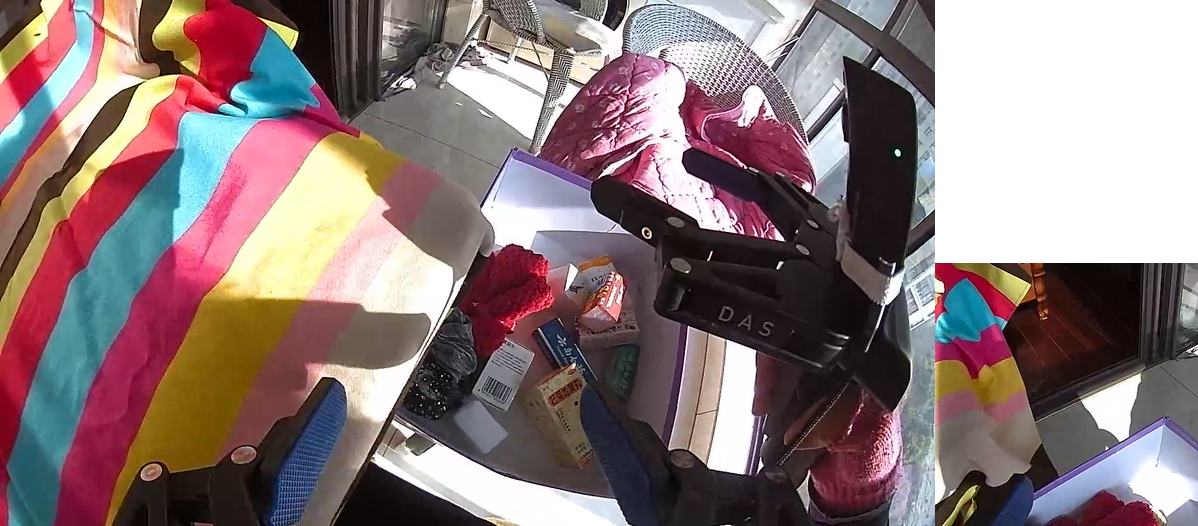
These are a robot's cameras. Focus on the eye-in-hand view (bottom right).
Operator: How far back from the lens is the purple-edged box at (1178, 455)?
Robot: about 301 mm
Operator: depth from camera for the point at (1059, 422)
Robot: about 1069 mm
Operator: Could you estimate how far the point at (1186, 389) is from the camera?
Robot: about 1089 mm
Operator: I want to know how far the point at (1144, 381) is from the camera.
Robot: about 1156 mm
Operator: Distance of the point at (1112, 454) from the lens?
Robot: about 284 mm
